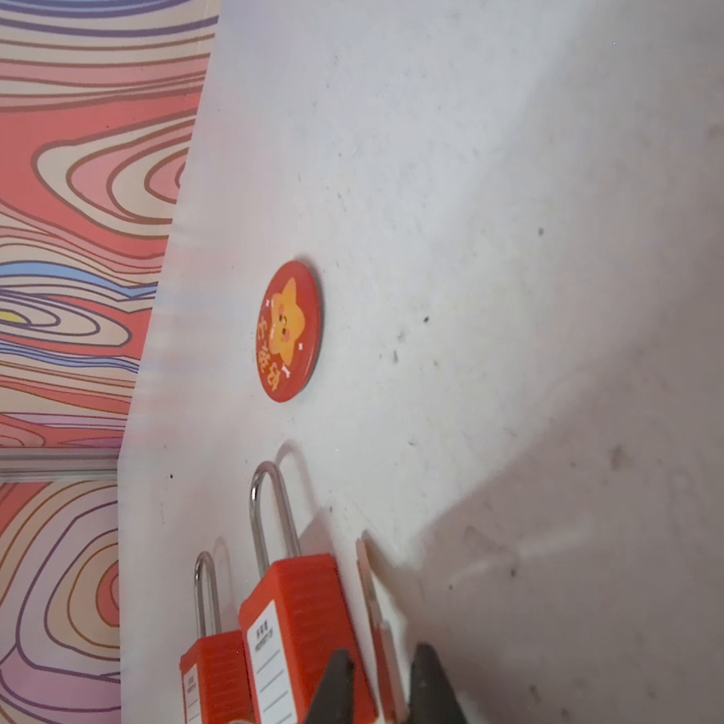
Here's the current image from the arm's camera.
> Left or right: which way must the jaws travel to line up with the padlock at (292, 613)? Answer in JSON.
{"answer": "left"}
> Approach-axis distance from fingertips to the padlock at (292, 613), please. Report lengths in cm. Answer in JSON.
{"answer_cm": 2.9}
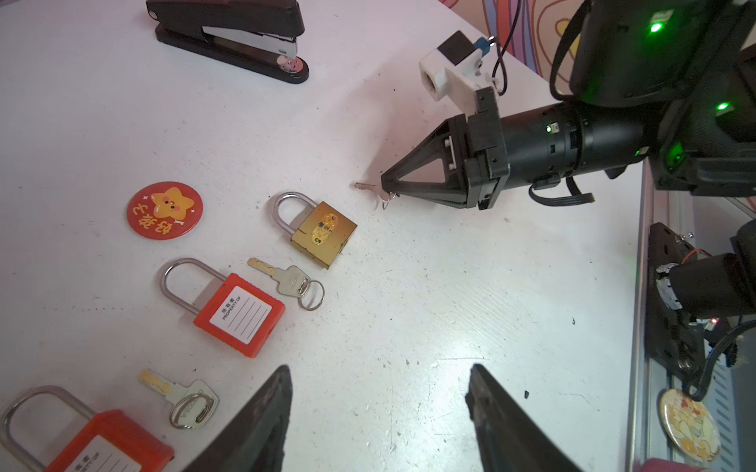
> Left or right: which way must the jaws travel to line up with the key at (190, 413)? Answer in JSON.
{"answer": "left"}
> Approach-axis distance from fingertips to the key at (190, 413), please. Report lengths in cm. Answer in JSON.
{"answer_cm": 4.4}
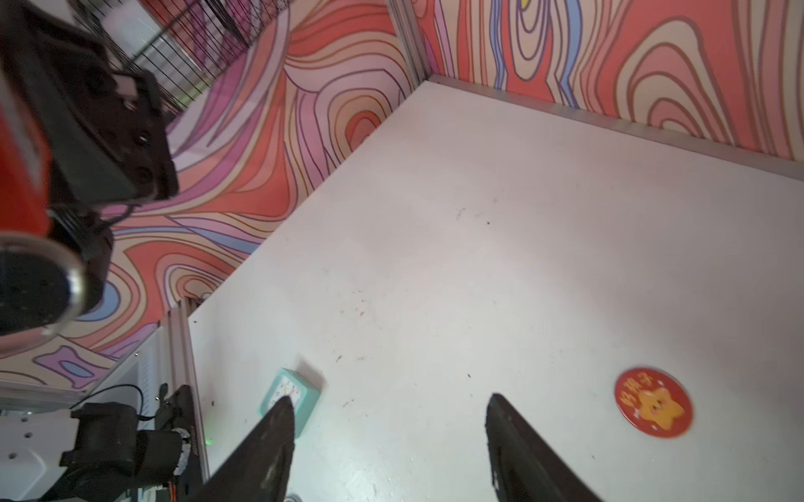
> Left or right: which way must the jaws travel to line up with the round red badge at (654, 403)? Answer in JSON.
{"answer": "right"}
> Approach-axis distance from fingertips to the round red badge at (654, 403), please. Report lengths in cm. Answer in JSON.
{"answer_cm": 9.2}
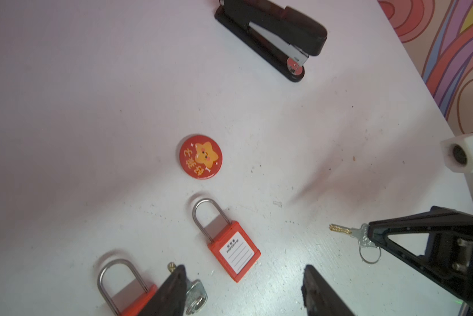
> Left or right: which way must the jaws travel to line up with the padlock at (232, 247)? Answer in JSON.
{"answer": "left"}
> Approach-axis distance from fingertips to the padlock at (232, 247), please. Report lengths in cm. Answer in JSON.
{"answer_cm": 8.6}
